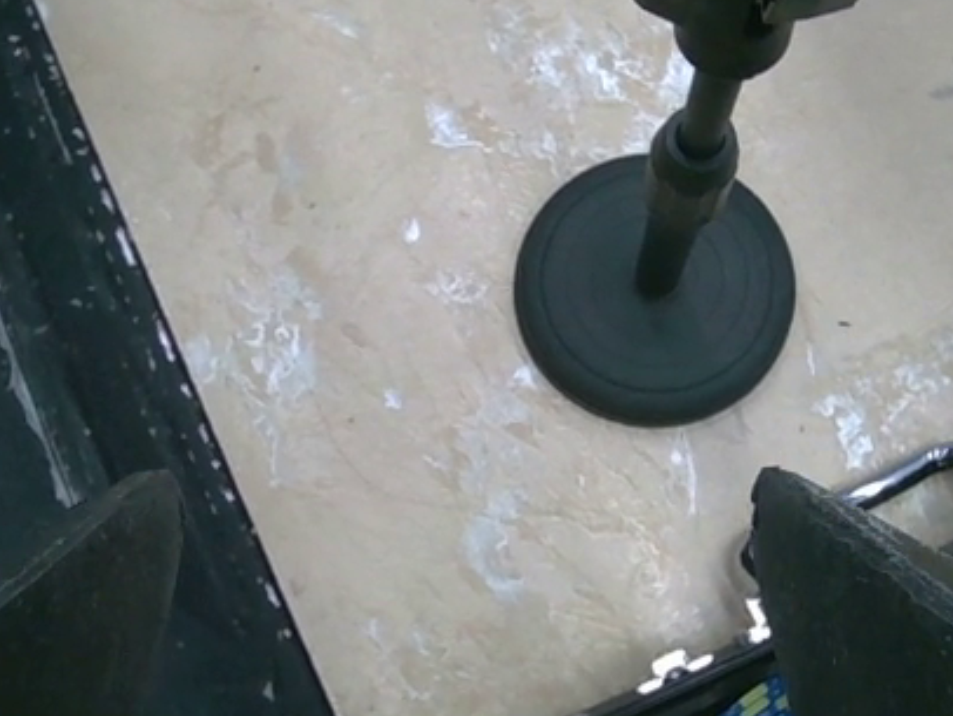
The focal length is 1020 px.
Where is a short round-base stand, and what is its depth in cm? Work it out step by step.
Position in the image: (656, 358)
Opposite edges: (519, 255), (784, 334)
Size in the image = sqrt((784 - 519)^2 + (334 - 255)^2) = 277 px
Physical size ≈ 10.8 cm
Depth = focal length * physical size / size in the image = 1020 * 10.8 / 277 = 39.8 cm
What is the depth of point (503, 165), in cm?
42.6
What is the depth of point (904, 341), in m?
0.399
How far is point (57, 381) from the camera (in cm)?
41.9
